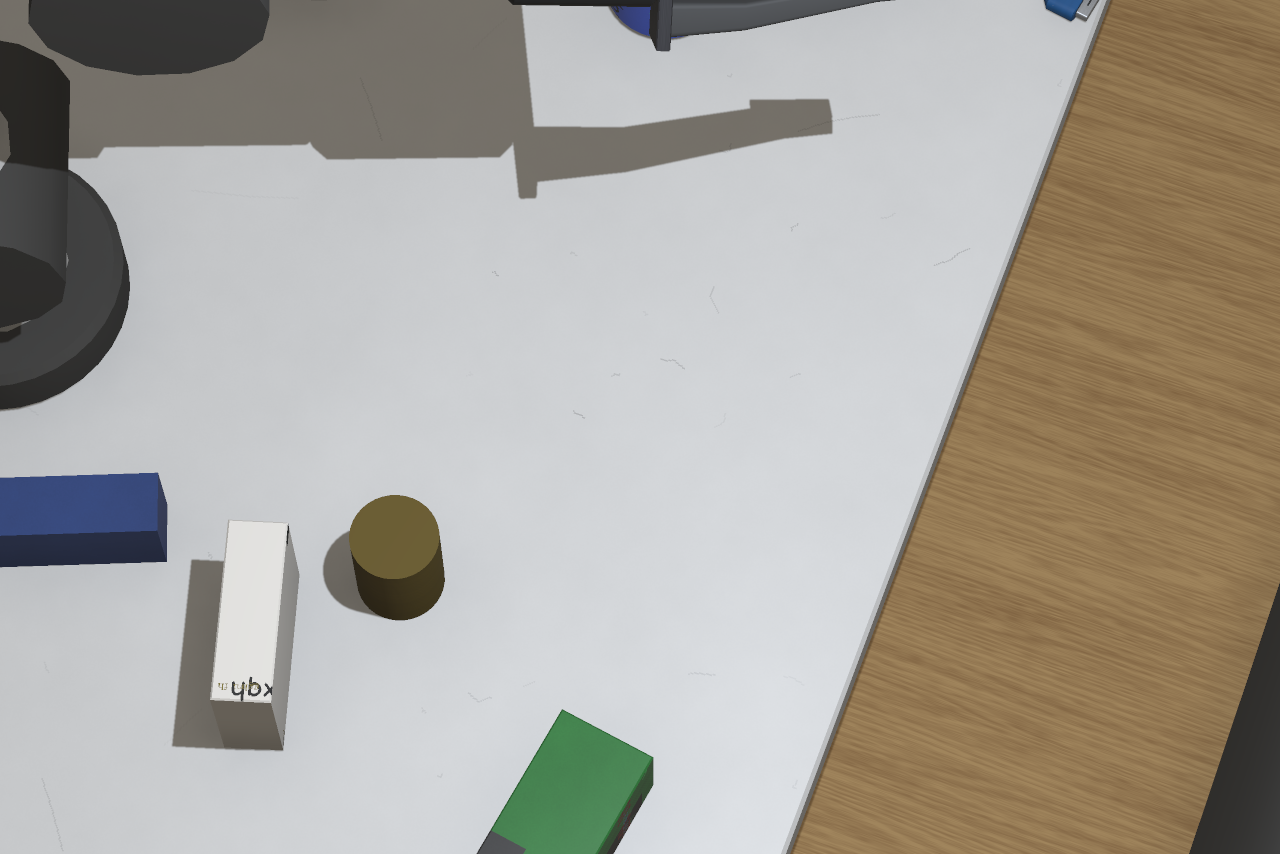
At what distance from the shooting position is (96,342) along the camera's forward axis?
6.200 feet

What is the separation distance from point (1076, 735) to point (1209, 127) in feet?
1.434

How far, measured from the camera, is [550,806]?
1.782 meters

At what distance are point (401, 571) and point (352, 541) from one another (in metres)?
0.027

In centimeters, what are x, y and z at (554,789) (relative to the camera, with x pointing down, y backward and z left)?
(16.2, -178.5, 3.8)

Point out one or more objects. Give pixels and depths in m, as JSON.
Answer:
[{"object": "box", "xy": [255, 635], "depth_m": 1.786}]

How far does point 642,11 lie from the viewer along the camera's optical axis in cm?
195.4

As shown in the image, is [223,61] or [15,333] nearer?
[223,61]

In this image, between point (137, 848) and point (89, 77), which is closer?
point (137, 848)

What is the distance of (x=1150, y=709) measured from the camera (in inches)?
98.26

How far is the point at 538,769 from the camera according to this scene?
1.789 metres

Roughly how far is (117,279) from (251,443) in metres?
0.100

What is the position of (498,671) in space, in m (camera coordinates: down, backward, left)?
(0.113, -1.851, 0.065)

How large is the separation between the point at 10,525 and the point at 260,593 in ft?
0.425

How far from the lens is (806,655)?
6.082 feet

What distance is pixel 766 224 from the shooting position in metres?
1.940

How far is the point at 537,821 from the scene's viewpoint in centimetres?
177.9

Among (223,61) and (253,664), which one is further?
(253,664)
